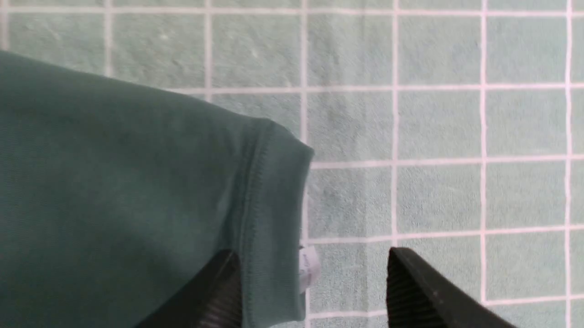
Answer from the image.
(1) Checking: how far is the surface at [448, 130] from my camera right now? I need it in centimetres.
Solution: 21.0
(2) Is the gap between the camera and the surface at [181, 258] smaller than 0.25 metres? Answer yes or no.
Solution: Yes
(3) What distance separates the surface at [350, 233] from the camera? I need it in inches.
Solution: 8.2
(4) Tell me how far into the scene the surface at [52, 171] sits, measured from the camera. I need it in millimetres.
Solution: 177
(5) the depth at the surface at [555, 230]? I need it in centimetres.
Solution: 21.8
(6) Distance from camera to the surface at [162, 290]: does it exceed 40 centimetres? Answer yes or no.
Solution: No
